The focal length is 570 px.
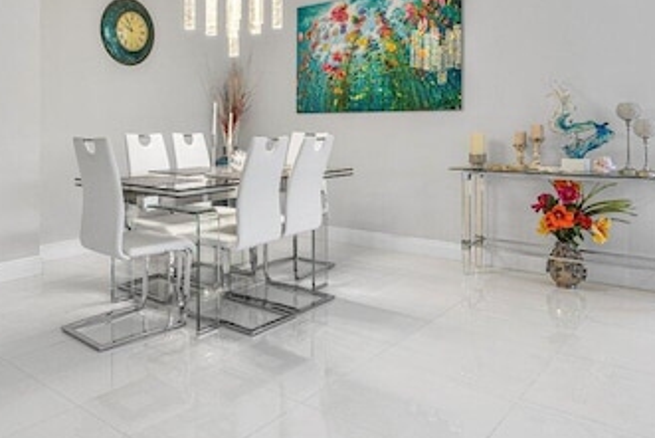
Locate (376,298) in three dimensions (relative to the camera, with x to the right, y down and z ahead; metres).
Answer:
(0.28, 0.48, 3.82)

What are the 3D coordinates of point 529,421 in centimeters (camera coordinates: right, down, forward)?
(70, 71, 237)

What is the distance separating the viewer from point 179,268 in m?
3.34

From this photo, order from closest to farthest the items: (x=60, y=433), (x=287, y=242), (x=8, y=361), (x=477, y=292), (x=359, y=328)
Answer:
(x=60, y=433)
(x=8, y=361)
(x=359, y=328)
(x=477, y=292)
(x=287, y=242)

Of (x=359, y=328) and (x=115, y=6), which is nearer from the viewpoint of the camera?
(x=359, y=328)

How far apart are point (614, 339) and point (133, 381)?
94.9 inches

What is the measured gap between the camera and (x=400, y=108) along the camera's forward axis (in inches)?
200

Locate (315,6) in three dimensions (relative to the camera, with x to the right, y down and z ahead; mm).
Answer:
(-128, -2057, 5417)

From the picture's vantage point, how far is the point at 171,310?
3306mm

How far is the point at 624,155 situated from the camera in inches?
171

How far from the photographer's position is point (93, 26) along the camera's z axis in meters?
4.53

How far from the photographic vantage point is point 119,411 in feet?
7.13

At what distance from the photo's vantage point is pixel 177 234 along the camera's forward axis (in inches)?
124

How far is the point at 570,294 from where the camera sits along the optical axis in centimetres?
417

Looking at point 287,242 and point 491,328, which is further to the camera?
point 287,242

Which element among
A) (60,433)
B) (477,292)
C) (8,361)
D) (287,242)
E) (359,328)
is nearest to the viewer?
(60,433)

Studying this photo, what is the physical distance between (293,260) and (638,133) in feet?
7.93

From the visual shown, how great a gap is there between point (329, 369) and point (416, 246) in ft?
8.55

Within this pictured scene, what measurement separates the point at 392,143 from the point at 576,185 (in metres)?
1.55

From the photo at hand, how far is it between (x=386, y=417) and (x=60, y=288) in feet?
7.96

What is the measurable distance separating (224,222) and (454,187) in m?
2.11

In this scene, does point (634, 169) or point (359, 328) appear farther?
point (634, 169)

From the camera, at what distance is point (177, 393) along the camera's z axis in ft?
7.75
